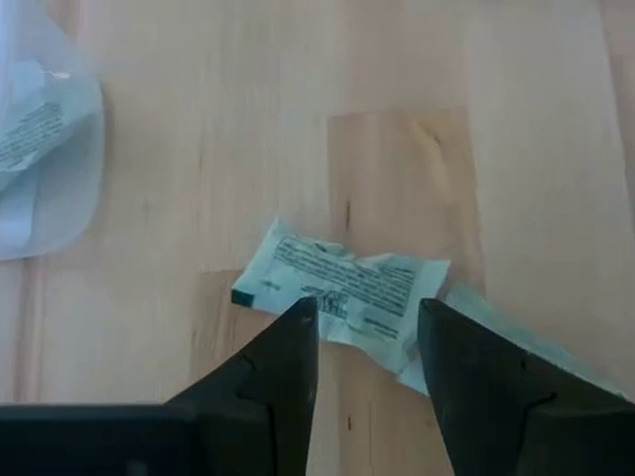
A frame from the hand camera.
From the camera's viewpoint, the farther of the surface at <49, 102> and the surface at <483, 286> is the surface at <49, 102>.
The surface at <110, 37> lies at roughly 14.5 cm from the camera.
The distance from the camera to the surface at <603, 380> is 10.8 cm.
